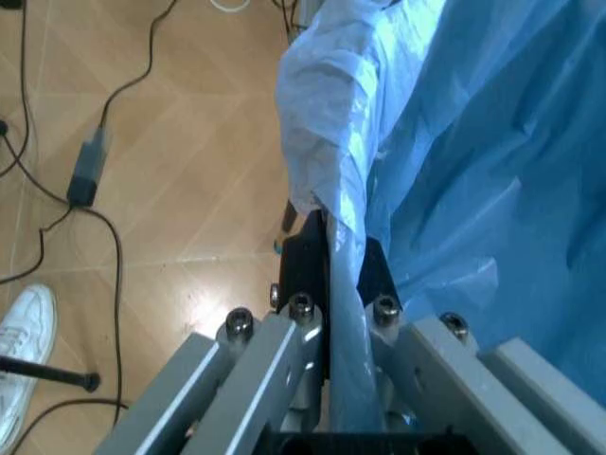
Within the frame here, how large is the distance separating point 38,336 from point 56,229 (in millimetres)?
210

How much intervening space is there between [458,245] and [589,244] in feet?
0.245

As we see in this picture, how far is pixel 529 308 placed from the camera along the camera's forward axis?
21.0 cm

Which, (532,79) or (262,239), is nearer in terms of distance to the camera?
(532,79)

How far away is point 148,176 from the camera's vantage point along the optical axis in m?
0.868

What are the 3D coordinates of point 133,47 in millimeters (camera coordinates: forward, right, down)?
(959, -527, -423)

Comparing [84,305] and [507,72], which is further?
[84,305]

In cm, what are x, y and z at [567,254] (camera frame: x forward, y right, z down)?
(19.5, 17.1, 1.3)

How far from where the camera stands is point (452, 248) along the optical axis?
0.742 ft

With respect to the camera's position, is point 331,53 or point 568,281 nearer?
point 331,53

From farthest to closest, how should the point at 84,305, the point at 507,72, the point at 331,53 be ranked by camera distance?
the point at 84,305
the point at 507,72
the point at 331,53

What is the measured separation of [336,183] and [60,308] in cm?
90.9

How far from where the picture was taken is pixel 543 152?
19.2 centimetres

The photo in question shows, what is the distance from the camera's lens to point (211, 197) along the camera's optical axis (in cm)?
88.1

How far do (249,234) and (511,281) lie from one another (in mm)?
719

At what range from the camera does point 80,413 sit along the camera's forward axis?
0.711 metres

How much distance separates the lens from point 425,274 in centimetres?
23.6

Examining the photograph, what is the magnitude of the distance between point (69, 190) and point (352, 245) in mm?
943

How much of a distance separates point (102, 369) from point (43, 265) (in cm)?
25.7

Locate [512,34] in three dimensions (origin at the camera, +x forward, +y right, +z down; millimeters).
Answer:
(158, 110, -75)

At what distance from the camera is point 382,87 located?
128 mm

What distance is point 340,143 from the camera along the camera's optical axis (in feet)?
0.364

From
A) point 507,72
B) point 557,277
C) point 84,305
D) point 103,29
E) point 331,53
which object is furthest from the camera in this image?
point 103,29
